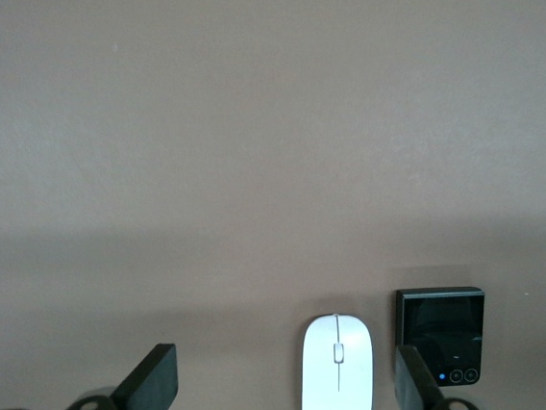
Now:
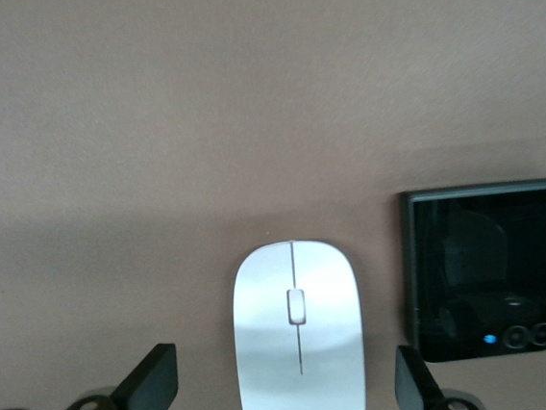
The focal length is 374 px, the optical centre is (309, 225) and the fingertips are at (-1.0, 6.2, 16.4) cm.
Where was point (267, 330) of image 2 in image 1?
[321, 365]
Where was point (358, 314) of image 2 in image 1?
[371, 359]
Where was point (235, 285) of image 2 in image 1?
[305, 338]
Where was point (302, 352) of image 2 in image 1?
[340, 378]
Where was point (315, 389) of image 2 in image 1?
[345, 400]
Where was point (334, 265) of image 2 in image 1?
[359, 330]
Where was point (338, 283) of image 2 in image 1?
[361, 341]
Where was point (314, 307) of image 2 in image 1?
[348, 354]
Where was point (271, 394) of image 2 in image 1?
[321, 401]
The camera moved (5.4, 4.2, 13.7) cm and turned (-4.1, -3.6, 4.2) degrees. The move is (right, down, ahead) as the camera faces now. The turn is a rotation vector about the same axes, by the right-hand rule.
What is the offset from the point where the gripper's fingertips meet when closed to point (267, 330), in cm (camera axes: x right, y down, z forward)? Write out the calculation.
Same point in image 1: (321, 365)
Lens distortion: small
Corrected for the turn = (321, 365) rotated by (4.1, 3.6, -4.2) degrees = (353, 334)
Disparity in x = 353 - 267 = 86 px
Pixels from centre = 353 - 309 = 44 px
Depth = (focal length × move right - pixels from centre × move ahead) / disparity = (374 × 5.4 - 44 × 13.7) / 86 = (2019.6 - 602.8) / 86 = 1416.8 / 86 = 16.5 cm
Right of the camera = (x - centre x) × depth / focal length = (267 - 309) × 16.5 / 374 = -1.9 cm
Down from the camera = (y - centre y) × depth / focal length = (330 - 225) × 16.5 / 374 = 4.6 cm
From the fingertips = (right, down, depth) - fingertips = (-1.9, 4.6, 16.5) - (-1.0, 6.2, 16.4) = (-0.9, -1.6, 0.1) cm
Would the fingertips close on that exact spot? maybe
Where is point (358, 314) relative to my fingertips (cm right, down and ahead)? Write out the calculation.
Same point in image 1: (371, 359)
Lens distortion: small
Corrected for the turn = (371, 359) rotated by (4.1, 3.6, -4.2) degrees = (402, 325)
Disparity in x = 402 - 358 = 44 px
Pixels from centre = 402 - 309 = 93 px
Depth = (focal length × move right - pixels from centre × move ahead) / disparity = (374 × 5.4 - 93 × 13.7) / 44 = (2019.6 - 1274.1) / 44 = 745.5 / 44 = 16.9 cm
Right of the camera = (x - centre x) × depth / focal length = (358 - 309) × 16.9 / 374 = 2.2 cm
Down from the camera = (y - centre y) × depth / focal length = (314 - 225) × 16.9 / 374 = 4.0 cm
From the fingertips = (right, down, depth) - fingertips = (2.2, 4.0, 16.9) - (-1.0, 6.2, 16.4) = (3.2, -2.2, 0.5) cm
Would the fingertips close on that exact spot? no
